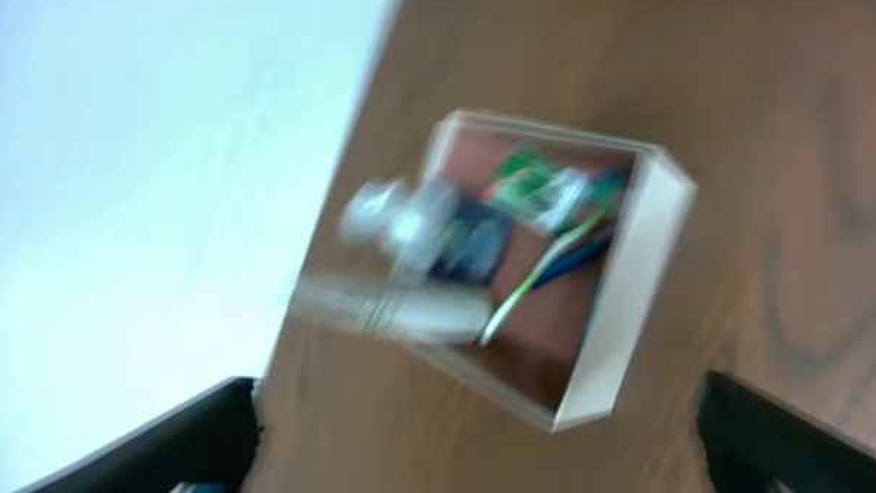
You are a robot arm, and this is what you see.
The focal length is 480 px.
[request] With respect to the gripper, is the green packet located at <538, 190> located on the left or on the right?
[reply] Hmm, right.
[request] From the tips of the fingers, how far forward along the approach axis is the green packet located at <538, 190>, in centimeters?
[reply] 31.7 cm ahead.
